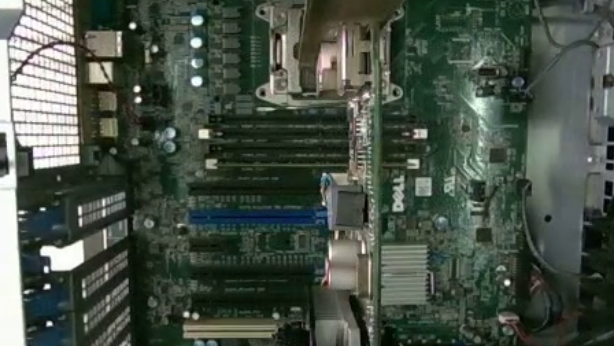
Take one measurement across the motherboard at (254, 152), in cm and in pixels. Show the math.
Actual span ≈ 29.9 cm
Edge pixels: (103, 152), (524, 152)
Span in pixels = 524 - 103 = 421 px
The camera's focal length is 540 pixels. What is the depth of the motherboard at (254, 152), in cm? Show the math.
Depth = focal length * actual span / span in pixels = 540 * 29.9 / 421 = 38.4 cm
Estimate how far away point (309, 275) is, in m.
0.394
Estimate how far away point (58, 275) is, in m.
0.283
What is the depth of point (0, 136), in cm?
23.5
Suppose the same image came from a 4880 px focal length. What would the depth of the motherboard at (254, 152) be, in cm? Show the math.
Depth = focal length * actual span / span in pixels = 4880 * 29.9 / 421 = 346.6 cm
